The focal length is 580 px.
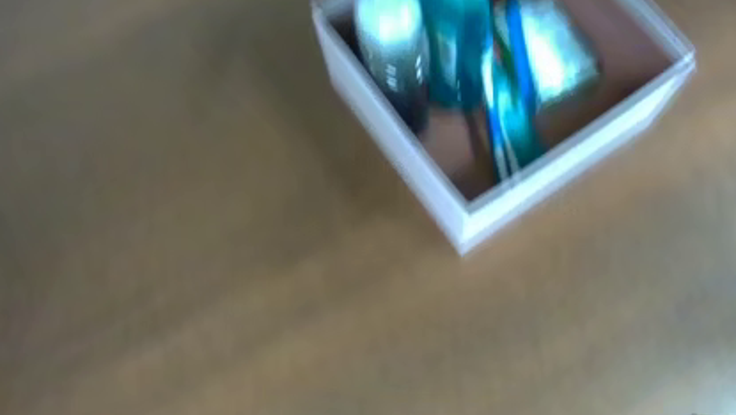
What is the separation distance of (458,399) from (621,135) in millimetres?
235

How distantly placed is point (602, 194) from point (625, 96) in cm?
8.7

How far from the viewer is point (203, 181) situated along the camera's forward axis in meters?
0.492

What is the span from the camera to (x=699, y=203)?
17.29 inches

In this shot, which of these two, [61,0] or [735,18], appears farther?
[61,0]

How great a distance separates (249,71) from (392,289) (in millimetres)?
233

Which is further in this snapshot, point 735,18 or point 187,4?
point 187,4

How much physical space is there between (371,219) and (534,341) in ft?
0.521

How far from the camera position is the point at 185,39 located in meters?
0.541

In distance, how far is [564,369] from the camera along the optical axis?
410mm

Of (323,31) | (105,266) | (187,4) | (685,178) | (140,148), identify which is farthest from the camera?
(187,4)

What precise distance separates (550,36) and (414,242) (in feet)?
0.663

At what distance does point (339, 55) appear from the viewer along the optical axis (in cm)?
41.7

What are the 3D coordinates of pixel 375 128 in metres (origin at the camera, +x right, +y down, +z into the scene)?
(0.007, -0.061, 0.459)

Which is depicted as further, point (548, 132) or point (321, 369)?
point (548, 132)

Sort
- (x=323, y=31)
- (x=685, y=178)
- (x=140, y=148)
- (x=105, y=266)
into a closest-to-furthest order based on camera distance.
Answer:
1. (x=323, y=31)
2. (x=685, y=178)
3. (x=105, y=266)
4. (x=140, y=148)

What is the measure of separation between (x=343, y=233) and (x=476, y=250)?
10.7 cm

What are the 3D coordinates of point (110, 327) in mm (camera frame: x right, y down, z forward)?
(-201, 95, 460)

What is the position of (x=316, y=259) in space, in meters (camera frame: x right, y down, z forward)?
(-0.040, 0.042, 0.459)

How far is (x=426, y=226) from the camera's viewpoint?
0.458m

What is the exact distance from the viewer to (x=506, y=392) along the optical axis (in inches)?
16.13

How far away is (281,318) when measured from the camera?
447 millimetres

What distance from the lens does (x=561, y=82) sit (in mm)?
455
